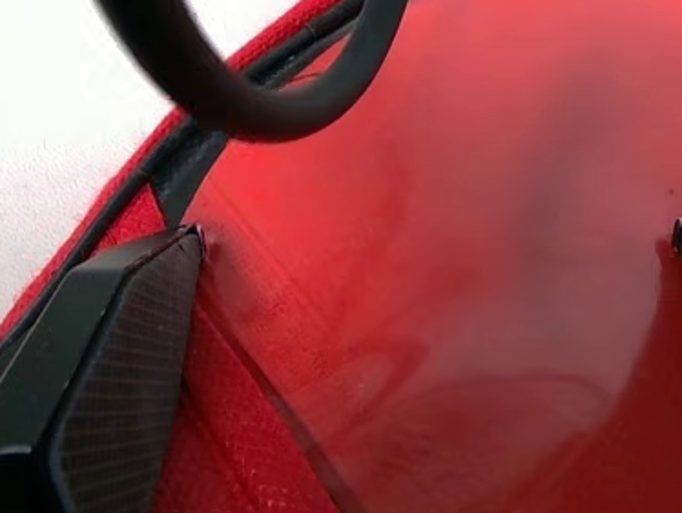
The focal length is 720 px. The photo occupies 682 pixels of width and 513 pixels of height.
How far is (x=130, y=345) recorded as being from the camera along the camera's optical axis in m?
0.07

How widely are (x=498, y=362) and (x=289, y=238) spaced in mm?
33

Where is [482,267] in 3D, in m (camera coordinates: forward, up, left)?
(0.099, -0.001, -0.019)

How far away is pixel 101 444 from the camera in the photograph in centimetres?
7.0

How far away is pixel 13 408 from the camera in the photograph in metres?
0.06

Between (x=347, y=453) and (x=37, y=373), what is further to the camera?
(x=347, y=453)

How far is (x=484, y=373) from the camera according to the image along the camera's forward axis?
9.4 cm

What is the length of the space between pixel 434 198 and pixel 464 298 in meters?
0.01

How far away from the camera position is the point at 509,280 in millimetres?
98

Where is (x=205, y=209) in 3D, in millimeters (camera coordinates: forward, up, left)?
(104, 7, 19)

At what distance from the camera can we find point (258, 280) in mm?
101

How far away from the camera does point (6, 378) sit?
0.07 m

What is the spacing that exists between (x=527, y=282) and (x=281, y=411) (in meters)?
0.04

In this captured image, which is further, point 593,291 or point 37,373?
point 593,291

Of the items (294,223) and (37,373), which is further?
(294,223)

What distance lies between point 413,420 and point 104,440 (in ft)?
0.13

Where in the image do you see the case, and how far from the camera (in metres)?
[516, 207], 0.101 metres

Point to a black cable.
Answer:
[163, 28]

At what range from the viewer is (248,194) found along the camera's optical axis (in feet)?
0.34
